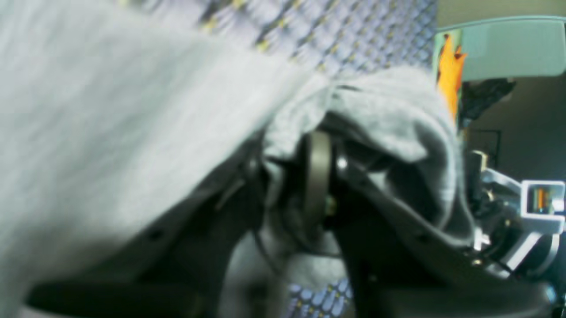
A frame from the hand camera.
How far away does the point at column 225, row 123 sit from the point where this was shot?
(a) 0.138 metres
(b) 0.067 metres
a
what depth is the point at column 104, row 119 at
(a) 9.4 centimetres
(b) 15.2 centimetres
a
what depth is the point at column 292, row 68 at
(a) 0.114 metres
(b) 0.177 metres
b
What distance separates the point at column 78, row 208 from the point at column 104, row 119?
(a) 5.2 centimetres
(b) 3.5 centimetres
b
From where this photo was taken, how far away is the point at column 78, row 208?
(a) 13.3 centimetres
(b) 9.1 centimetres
b
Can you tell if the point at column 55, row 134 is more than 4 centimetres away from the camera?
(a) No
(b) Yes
b
